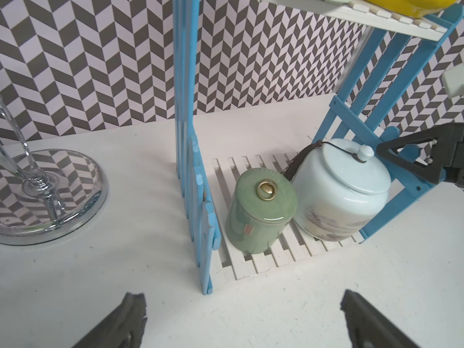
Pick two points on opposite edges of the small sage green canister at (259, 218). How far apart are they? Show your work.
Real size ≈ 11.5 cm
Edges: (250, 253), (273, 170)
Size in pixels = √((273 - 250)² + (253 - 170)²) = 86 px
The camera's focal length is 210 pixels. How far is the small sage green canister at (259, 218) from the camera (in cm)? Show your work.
Distance from the camera = focal length · real size / size in pixels = 210 · 11.5 / 86 = 28.1 cm
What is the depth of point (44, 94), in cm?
32.7
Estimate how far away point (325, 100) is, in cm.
71.8
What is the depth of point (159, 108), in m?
0.453
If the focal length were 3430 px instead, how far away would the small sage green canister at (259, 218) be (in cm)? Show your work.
Distance from the camera = focal length · real size / size in pixels = 3430 · 11.5 / 86 = 458.7 cm
